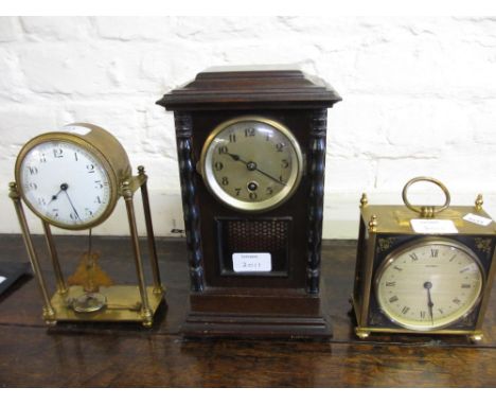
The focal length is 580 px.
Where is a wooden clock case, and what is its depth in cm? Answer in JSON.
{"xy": [254, 230], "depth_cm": 61.9}
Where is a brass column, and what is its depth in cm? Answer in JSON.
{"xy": [137, 253], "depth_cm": 61.7}
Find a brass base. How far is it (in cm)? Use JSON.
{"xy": [369, 330], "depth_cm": 61.0}
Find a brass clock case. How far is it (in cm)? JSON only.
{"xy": [93, 148], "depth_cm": 56.2}
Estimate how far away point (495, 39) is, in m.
0.705
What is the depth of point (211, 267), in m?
0.623
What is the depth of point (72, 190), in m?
0.575
